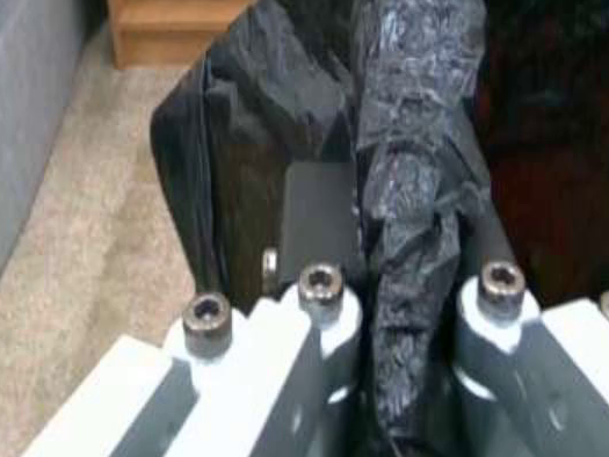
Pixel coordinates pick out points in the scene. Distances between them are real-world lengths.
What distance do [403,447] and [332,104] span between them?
7.7cm

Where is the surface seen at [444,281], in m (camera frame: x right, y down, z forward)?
(0.023, 0.006, 0.092)

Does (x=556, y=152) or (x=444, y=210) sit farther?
(x=556, y=152)

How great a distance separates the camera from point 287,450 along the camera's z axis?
7.9 cm

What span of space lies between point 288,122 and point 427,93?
0.052 meters

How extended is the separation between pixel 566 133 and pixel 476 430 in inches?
5.21

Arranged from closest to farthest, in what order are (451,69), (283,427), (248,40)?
1. (283,427)
2. (451,69)
3. (248,40)

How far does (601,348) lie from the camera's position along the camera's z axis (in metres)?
0.073

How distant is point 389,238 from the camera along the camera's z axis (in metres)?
0.093

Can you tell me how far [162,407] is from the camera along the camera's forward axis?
3.16 inches

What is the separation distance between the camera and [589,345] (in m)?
0.073

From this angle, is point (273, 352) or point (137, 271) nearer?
point (273, 352)

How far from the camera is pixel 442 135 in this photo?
3.94 inches

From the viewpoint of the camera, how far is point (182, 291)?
2.195 ft

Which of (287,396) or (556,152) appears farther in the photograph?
(556,152)

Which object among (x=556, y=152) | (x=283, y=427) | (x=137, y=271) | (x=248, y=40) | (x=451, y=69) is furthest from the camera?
(x=137, y=271)

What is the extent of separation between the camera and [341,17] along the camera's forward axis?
141mm

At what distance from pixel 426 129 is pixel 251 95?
6.8 cm

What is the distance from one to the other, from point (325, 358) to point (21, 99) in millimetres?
750

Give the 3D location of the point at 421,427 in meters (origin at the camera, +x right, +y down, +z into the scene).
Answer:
(0.017, 0.022, 0.085)

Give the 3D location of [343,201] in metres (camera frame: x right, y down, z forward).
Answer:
(0.008, -0.004, 0.108)

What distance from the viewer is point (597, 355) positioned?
72mm

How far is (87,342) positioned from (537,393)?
1.989ft
